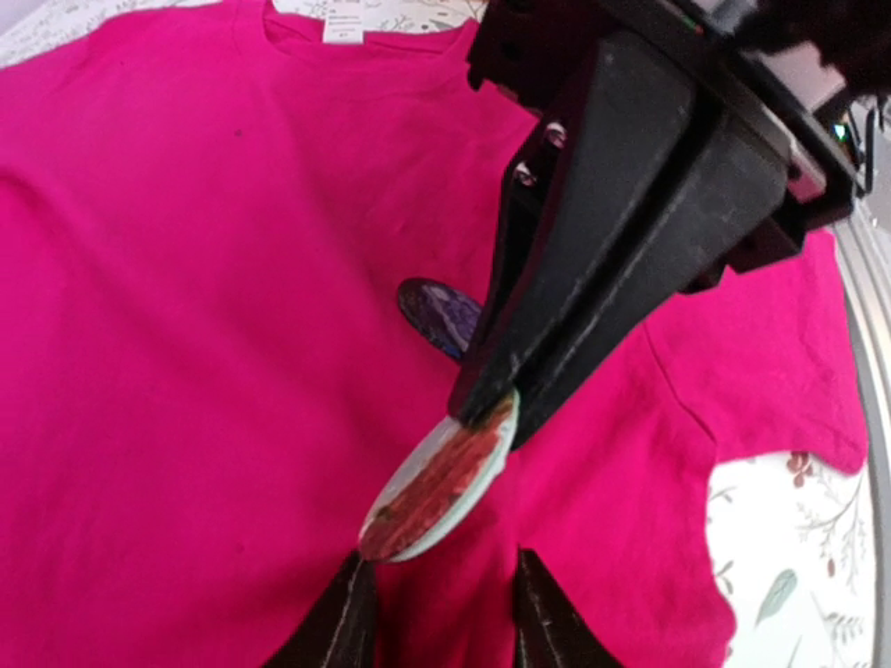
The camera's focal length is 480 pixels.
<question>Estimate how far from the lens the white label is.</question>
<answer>27.5 cm</answer>
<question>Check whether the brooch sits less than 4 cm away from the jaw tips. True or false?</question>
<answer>True</answer>
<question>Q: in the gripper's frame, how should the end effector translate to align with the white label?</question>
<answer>Left: 6.8 cm, up: 15.9 cm</answer>
